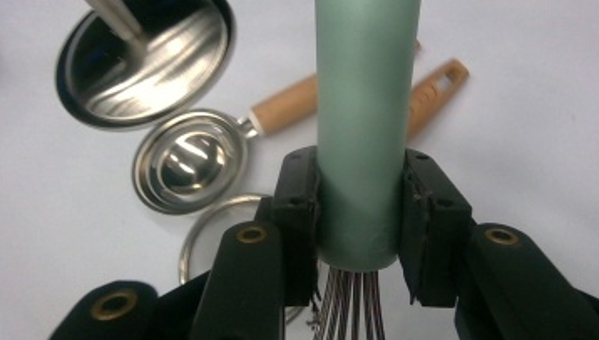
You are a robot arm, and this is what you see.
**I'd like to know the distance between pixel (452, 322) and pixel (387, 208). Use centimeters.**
12.9 centimetres

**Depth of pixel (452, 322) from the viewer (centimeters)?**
18.4 centimetres

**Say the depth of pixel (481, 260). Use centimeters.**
6.4 centimetres

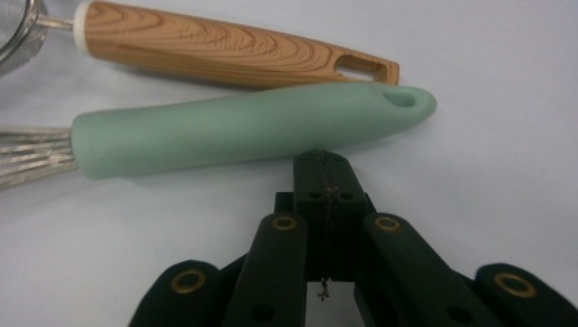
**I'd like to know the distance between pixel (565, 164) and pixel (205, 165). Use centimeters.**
16.0 centimetres

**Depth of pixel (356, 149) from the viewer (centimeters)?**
13.0 centimetres

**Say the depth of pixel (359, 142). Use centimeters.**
12.5 centimetres

